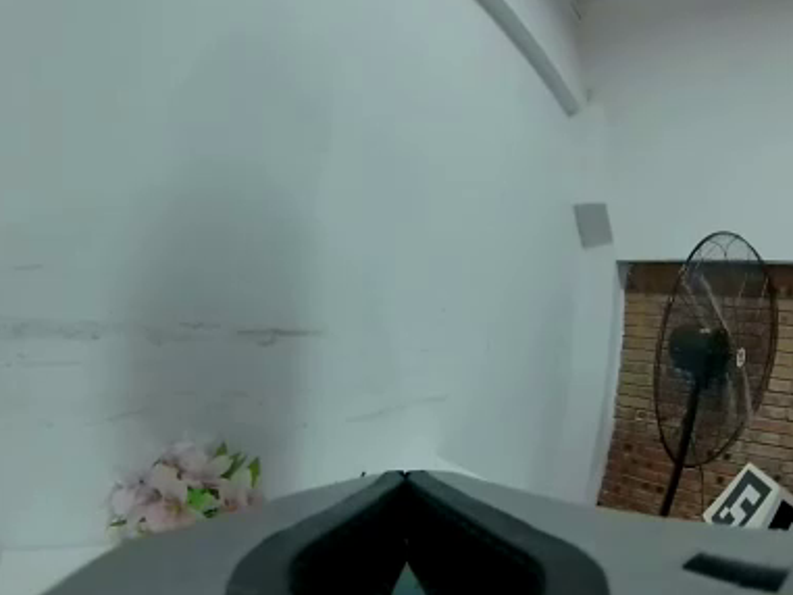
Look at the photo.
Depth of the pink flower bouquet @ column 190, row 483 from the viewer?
24.6 cm
